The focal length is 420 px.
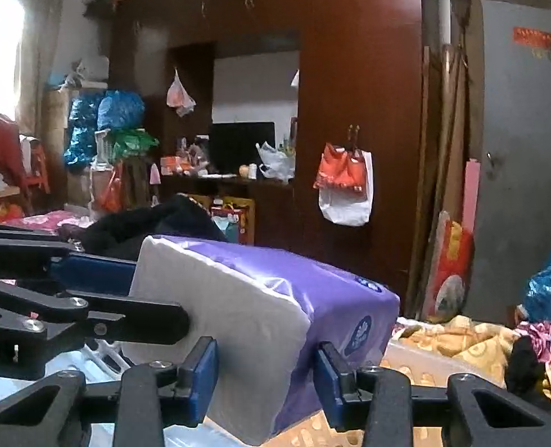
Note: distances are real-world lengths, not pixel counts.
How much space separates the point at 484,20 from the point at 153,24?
8.229 ft

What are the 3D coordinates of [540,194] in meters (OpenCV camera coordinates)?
(1.561, -0.196, 2.127)

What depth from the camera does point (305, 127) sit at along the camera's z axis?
2.55 m

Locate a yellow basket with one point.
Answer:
(326, 438)

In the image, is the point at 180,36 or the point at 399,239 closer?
the point at 399,239

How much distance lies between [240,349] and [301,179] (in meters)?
2.50

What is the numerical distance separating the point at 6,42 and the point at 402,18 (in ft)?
10.31

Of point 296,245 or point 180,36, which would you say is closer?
point 296,245

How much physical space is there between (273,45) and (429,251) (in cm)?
178.1

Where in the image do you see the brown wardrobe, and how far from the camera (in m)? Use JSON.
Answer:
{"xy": [355, 99], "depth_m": 2.355}

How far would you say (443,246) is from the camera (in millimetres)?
2339

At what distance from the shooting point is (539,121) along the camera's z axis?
2.07m

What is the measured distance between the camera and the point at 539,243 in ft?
7.06

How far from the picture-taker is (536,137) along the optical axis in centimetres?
209.3

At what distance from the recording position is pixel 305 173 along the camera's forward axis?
8.513 feet

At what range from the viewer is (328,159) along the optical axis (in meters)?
2.43

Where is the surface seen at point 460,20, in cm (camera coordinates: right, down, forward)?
(123.2, -137.2, 238.3)

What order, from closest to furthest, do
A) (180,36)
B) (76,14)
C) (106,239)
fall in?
(106,239)
(180,36)
(76,14)

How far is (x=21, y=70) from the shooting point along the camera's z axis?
9.945ft
